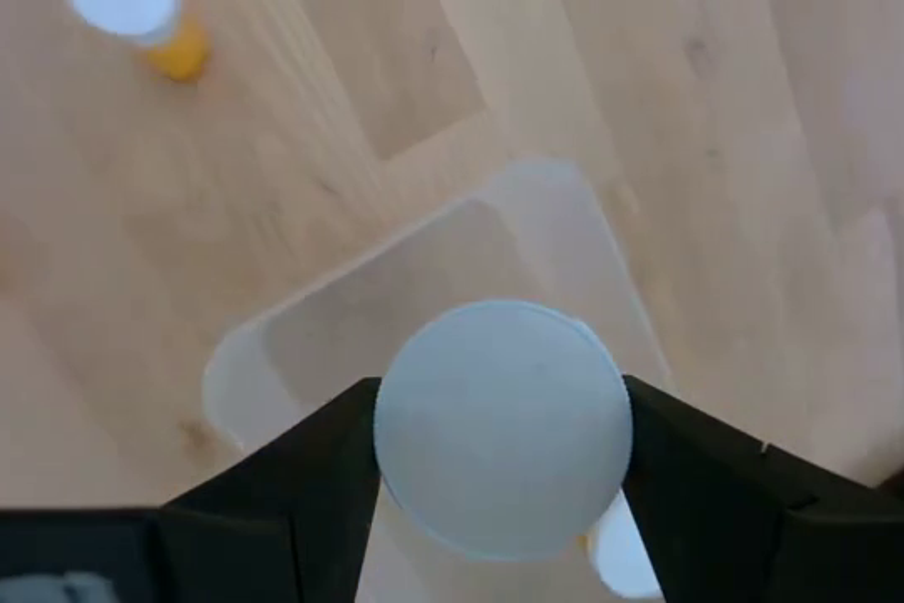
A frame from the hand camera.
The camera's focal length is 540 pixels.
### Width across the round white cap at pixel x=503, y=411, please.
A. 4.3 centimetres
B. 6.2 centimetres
A

